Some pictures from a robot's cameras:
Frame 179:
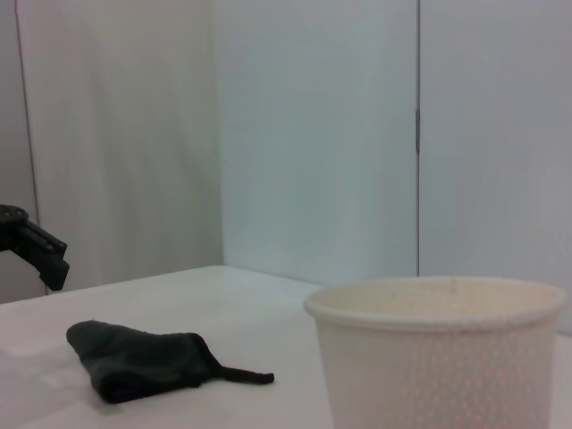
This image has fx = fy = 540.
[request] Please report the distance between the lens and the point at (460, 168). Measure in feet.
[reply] 1.8
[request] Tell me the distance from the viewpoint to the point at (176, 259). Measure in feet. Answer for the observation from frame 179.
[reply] 4.3
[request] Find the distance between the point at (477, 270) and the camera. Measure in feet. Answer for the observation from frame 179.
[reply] 1.8
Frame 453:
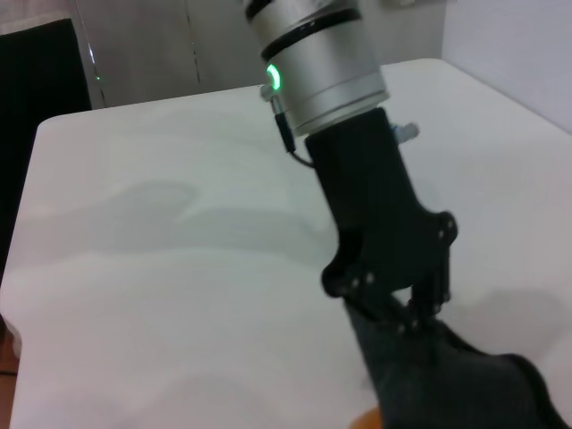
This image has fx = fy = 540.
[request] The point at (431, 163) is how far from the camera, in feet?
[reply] 1.9
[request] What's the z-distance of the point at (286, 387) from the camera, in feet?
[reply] 1.1
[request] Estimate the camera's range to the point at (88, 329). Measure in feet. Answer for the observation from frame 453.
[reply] 1.3
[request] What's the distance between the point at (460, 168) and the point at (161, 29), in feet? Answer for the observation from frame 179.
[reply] 2.9
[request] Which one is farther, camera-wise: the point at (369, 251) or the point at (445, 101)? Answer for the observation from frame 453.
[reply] point at (445, 101)
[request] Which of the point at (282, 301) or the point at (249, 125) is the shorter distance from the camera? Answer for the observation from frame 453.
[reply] point at (282, 301)
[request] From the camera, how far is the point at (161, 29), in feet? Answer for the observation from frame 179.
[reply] 4.0
